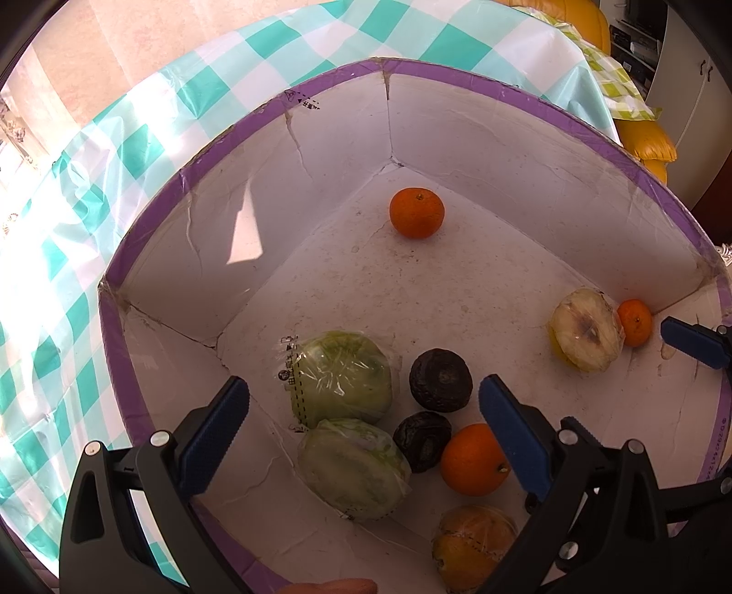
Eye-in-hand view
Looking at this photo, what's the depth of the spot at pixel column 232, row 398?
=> about 91 mm
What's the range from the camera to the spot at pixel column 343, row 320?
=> about 198 mm
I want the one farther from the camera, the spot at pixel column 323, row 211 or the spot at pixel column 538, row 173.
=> the spot at pixel column 323, row 211
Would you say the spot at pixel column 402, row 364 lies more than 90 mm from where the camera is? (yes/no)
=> yes
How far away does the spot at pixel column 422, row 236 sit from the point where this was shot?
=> about 205 mm
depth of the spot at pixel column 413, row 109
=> about 183 mm
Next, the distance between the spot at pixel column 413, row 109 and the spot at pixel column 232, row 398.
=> about 226 mm
